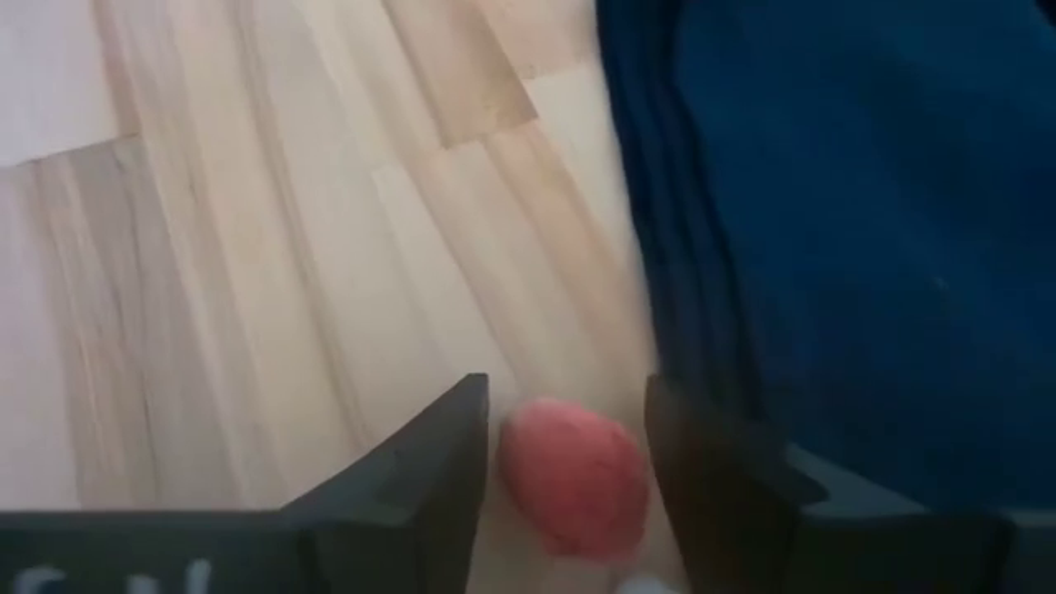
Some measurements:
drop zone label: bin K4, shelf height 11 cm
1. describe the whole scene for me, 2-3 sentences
A dark two-jawed gripper reaches in from the bottom of the frame, with a lumpy pinkish-red object between its jaws. Below is a light wooden surface with visible plank seams, and dark blue fabric covers much of the right side. The picture is a bit blurry.
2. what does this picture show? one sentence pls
A wrist-camera view of a gripper with a lumpy reddish object between its jaws, over a pale wood surface beside dark blue cloth.
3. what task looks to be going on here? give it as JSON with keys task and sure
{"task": "picking up or placing a small object with the gripper", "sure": false}
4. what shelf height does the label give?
The label gives a shelf height of 11 cm.
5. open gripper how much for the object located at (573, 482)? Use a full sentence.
The object located at (573, 482) measures 26 millimetres across.
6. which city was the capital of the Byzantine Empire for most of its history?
Constantinople
